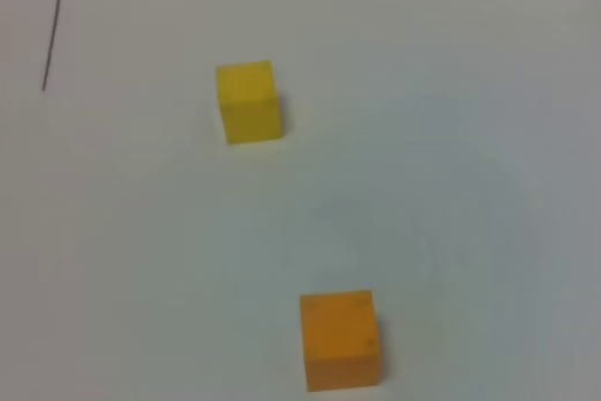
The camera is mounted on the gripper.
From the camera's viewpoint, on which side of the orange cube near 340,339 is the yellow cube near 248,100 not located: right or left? Right
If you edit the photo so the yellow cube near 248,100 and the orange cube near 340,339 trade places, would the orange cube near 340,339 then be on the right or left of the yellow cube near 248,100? Left
